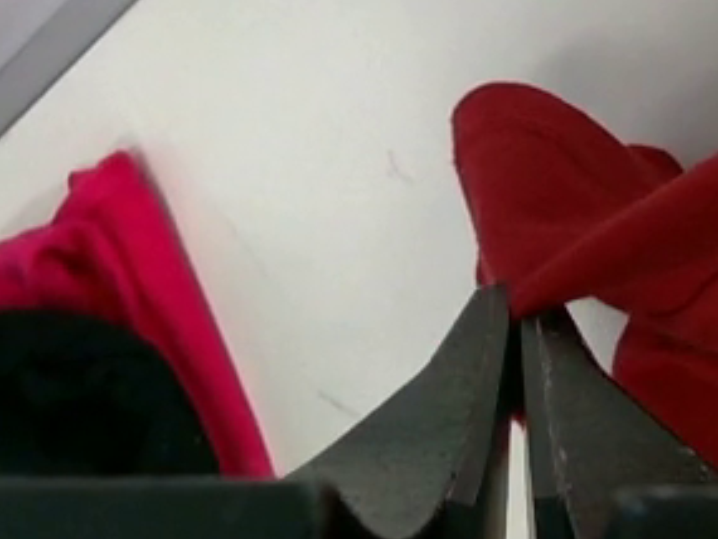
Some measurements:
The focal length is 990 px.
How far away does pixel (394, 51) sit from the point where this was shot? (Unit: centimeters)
It's roughly 32.5 centimeters from the lens.
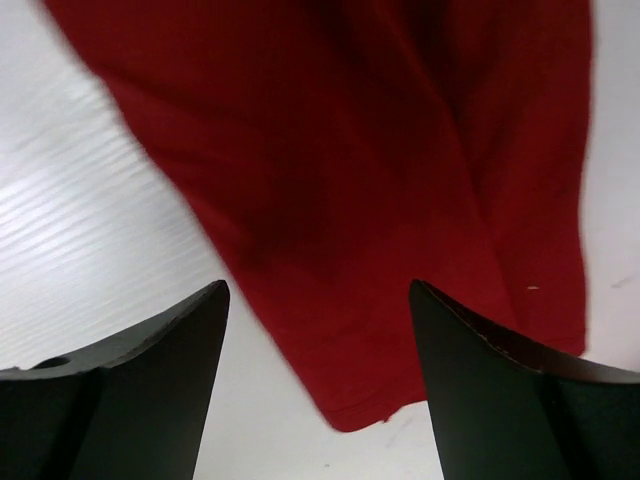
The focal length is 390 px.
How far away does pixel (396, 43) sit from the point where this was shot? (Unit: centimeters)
It's roughly 13.1 centimeters from the lens.
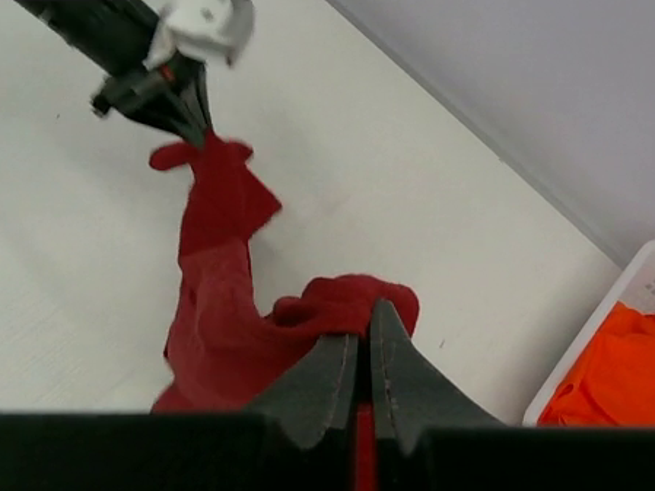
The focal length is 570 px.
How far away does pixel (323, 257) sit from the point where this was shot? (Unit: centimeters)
It's roughly 69.0 centimeters from the lens.
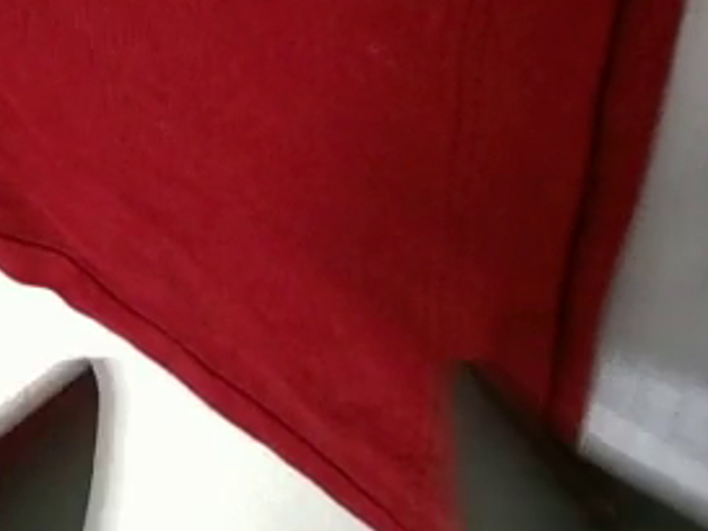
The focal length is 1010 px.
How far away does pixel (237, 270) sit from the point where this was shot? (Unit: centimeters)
It's roughly 19.6 centimeters from the lens.
